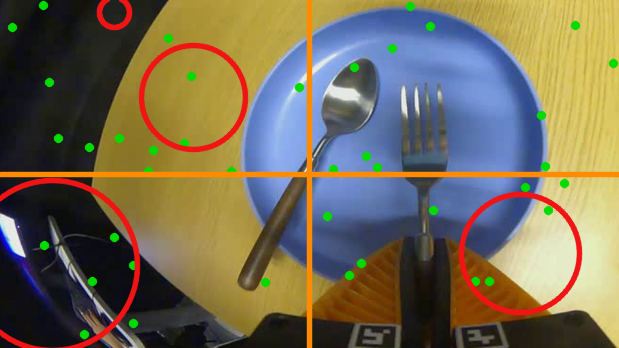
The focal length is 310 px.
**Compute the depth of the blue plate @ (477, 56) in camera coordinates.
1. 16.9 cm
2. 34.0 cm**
1

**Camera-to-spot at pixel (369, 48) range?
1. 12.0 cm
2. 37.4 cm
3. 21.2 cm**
3

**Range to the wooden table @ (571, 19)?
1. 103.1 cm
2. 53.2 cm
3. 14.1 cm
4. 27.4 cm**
3

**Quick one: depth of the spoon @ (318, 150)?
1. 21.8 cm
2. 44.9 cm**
1

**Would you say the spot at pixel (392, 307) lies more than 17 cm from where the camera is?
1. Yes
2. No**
2

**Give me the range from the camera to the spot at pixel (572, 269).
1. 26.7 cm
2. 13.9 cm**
2

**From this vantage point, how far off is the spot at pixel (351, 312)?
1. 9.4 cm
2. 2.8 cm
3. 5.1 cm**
1

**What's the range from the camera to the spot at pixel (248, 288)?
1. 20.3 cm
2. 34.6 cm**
1

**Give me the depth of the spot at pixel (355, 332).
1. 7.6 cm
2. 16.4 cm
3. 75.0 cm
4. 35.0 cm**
1

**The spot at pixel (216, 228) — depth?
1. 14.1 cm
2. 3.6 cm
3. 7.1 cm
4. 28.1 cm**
4

